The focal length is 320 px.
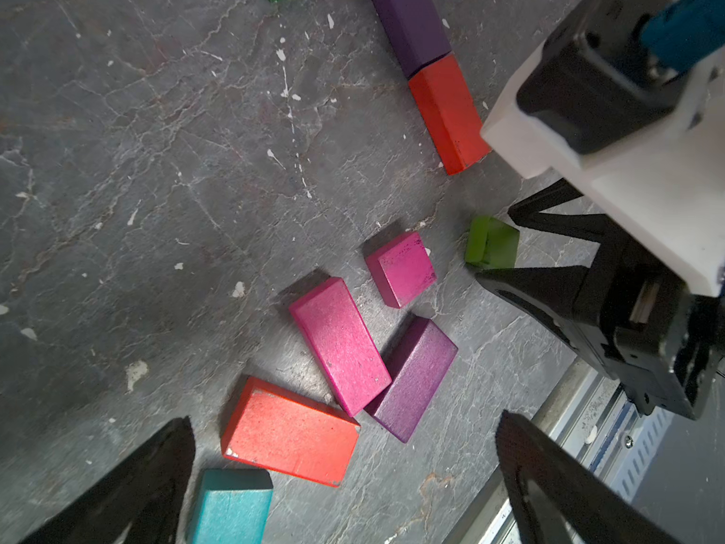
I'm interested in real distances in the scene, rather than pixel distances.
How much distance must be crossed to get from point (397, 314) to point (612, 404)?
246 millimetres

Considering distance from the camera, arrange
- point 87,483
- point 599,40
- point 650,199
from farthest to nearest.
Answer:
point 87,483 → point 650,199 → point 599,40

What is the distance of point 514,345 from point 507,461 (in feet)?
0.528

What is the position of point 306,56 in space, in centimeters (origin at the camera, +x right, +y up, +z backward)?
(-3.0, 10.8, -16.4)

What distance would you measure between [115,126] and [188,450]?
12.3cm

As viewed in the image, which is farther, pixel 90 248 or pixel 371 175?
pixel 371 175

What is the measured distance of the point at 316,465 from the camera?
0.155 metres

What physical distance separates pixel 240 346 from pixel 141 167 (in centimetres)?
8.6

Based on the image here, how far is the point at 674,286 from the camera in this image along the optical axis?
0.112 meters

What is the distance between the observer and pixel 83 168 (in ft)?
0.396

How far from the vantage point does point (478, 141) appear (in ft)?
0.661

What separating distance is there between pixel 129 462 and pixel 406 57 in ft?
0.691

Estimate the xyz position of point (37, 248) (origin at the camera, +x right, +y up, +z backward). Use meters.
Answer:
(-0.125, 0.008, -0.115)

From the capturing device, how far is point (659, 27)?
7.6cm

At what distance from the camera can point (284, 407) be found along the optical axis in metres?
0.147

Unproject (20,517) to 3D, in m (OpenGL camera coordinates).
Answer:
(-0.128, -0.086, -0.115)

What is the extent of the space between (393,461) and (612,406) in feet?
0.763

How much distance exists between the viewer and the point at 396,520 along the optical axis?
0.637ft

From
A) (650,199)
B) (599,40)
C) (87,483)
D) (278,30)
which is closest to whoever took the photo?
(599,40)

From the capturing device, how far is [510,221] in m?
0.238

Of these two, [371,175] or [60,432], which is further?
[371,175]

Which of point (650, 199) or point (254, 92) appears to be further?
point (254, 92)

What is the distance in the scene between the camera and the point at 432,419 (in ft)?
0.678
